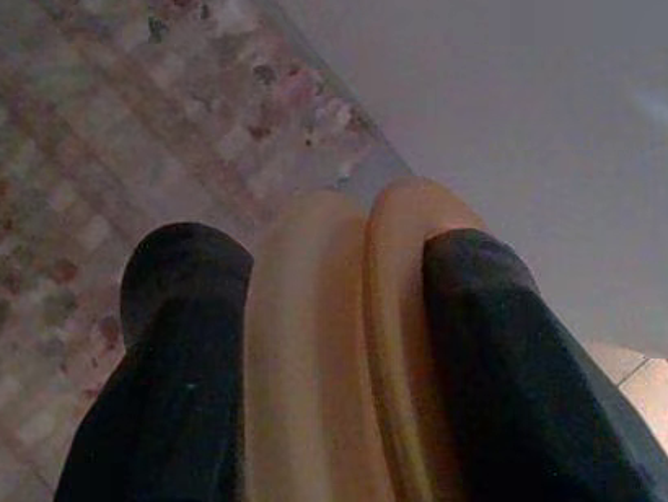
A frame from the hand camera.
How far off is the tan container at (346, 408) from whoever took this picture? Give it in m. 0.064 meters
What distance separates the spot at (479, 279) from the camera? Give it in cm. 7.1 centimeters
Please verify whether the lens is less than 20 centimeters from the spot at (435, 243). yes
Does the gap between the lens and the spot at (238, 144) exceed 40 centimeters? yes
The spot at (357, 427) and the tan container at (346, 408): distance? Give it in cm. 0.2 centimeters
